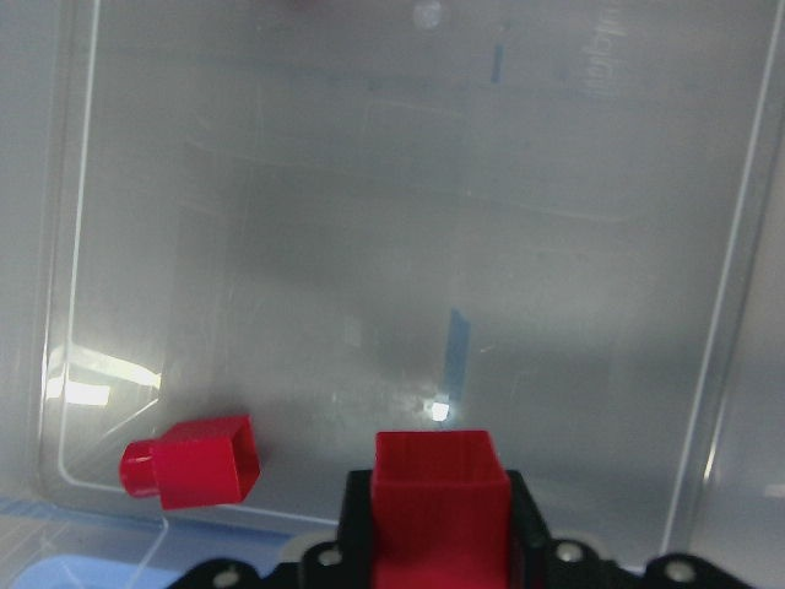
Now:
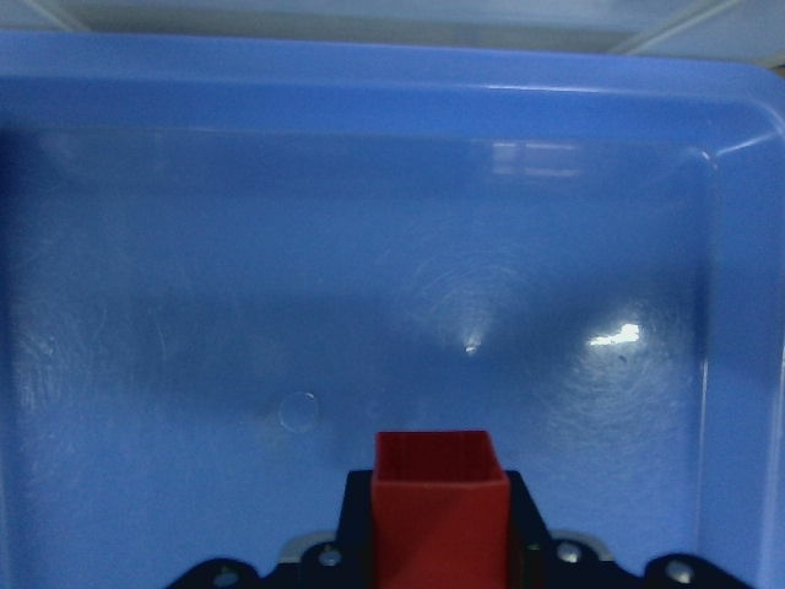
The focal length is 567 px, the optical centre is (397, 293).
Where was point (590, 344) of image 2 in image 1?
out of view
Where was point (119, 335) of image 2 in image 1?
out of view
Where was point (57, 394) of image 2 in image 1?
out of view
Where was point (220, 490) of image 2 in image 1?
out of view
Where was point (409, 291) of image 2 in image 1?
out of view
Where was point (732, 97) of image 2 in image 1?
out of view
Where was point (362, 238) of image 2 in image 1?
out of view
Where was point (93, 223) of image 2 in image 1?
out of view
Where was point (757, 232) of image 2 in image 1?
out of view
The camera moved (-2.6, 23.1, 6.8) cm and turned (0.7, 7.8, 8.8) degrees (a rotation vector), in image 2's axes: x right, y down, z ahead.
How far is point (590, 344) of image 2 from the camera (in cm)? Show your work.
Match in image 1: out of view, so can't triangulate
Estimated depth ≈ 23.6 cm
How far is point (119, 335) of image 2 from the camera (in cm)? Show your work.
Match in image 1: out of view, so can't triangulate
Estimated depth ≈ 21.1 cm
